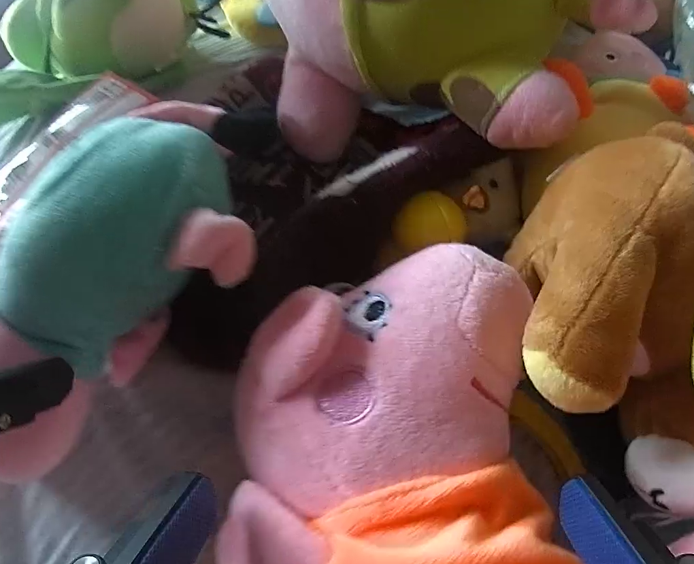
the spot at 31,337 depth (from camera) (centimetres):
12
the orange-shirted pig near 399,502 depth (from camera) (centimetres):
9
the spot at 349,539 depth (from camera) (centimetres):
9
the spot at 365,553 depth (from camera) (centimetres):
9
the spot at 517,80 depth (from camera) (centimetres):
15
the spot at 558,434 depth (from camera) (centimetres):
16
